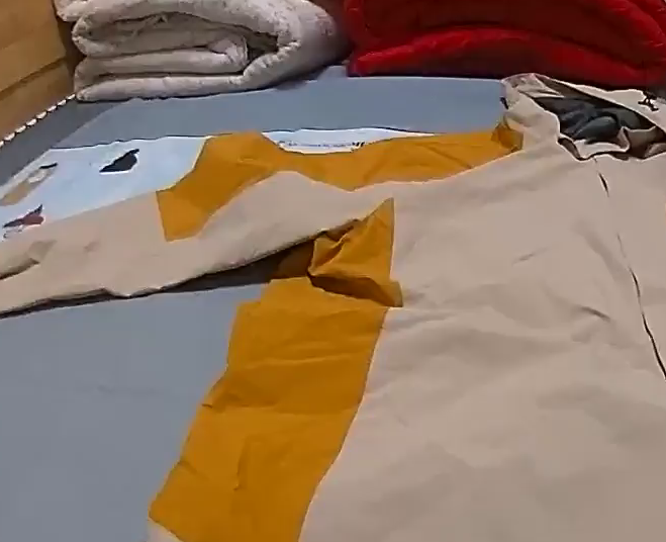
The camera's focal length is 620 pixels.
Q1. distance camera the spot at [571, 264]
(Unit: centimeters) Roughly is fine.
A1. About 47 cm from the camera.

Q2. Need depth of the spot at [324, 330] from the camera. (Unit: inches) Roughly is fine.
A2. Looks like 17 in.

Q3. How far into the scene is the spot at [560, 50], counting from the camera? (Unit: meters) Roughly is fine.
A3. That's 0.94 m.

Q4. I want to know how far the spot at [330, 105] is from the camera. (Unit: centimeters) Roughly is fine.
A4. Depth: 100 cm.

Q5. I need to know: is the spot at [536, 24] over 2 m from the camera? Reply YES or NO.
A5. NO.

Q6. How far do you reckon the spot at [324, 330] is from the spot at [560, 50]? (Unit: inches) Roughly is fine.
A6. It comes to 29 in.

